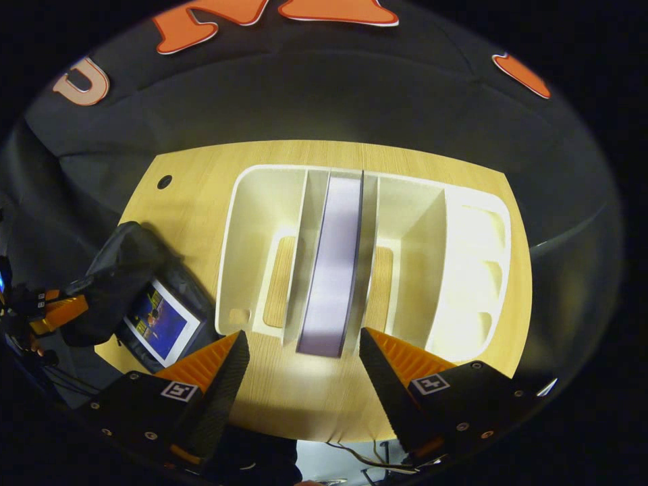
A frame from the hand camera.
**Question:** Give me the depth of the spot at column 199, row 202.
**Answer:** 0.445 m from the camera.

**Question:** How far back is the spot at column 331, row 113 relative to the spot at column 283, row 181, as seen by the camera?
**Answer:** Looks like 0.091 m.

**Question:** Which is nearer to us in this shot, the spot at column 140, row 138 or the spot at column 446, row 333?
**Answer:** Should be the spot at column 446, row 333.

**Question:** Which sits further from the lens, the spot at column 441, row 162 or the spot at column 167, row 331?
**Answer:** Looks like the spot at column 441, row 162.

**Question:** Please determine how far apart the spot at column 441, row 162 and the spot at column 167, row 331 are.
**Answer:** 0.758 m or so.

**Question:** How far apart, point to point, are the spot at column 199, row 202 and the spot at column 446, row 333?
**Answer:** 0.548 m or so.

